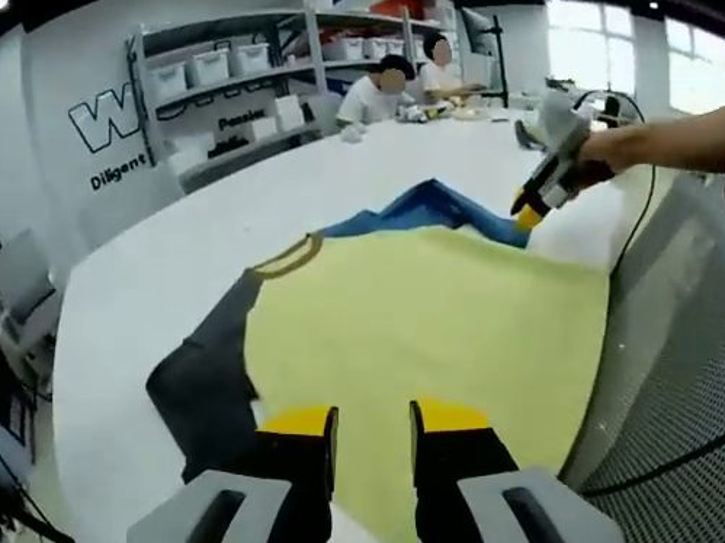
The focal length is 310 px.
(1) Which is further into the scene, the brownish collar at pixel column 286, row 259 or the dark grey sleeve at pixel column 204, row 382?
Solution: the brownish collar
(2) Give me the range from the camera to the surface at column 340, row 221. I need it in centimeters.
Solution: ~53.1 cm
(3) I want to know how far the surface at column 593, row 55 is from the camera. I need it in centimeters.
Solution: ~286.1 cm
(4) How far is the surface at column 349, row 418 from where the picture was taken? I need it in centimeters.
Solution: ~22.5 cm
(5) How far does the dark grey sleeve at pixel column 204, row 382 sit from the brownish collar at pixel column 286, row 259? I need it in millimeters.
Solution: ~228 mm
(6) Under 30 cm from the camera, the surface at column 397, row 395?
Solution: yes
